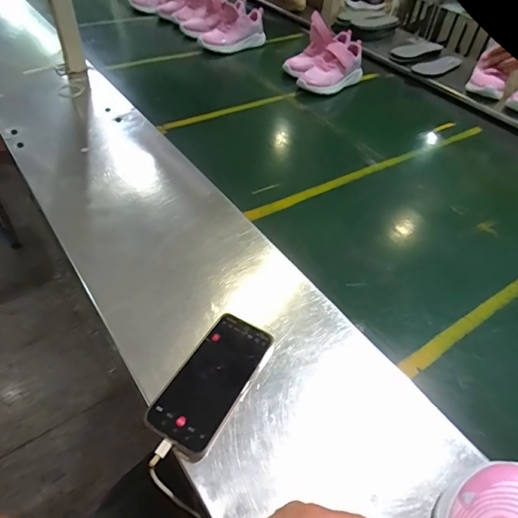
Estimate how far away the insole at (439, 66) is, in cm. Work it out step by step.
Edge pixels: (413, 72), (461, 59)
True size across the line of sight ≈ 12.8 cm
Size in pixels = √((461 - 413)² + (72 - 59)²) = 50 px
Focal length ≈ 400 px
Distance from the camera = focal length · true size / size in pixels = 400 · 12.8 / 50 = 102.4 cm
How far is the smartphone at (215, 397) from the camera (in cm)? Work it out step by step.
Edge pixels: (250, 324), (171, 443)
True size across the line of sight ≈ 16.4 cm
Size in pixels = √((250 - 171)² + (443 - 324)²) = 143 px
Distance from the camera = focal length · true size / size in pixels = 400 · 16.4 / 143 = 45.9 cm
